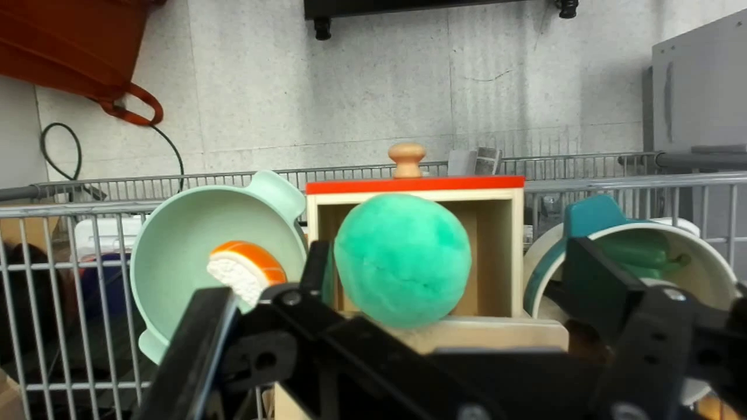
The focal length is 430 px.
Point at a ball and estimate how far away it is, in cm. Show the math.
Pixel: (403, 254)
Edges: (335, 239), (466, 282)
Apparent span = √((466 - 335)² + (282 - 239)²) = 138 px
True span ≈ 6.3 cm
Distance = focal length × true span / apparent span = 430 × 6.3 / 138 = 19.6 cm
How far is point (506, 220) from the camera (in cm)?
23.0
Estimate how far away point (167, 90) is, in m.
1.02
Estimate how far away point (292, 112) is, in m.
1.01
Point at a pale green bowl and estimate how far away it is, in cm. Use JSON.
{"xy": [213, 214], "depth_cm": 30.2}
